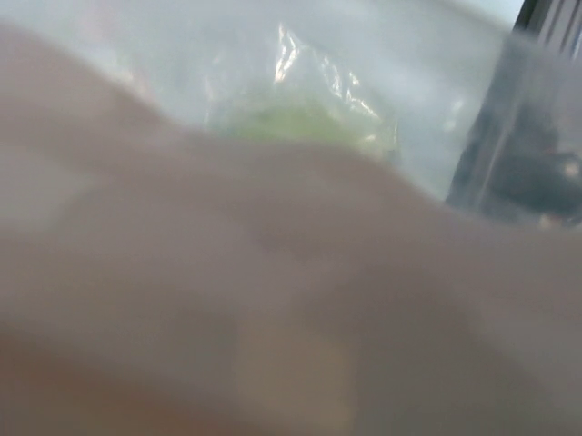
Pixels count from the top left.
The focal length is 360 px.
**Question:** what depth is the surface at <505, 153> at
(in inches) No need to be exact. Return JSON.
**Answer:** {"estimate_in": 14}

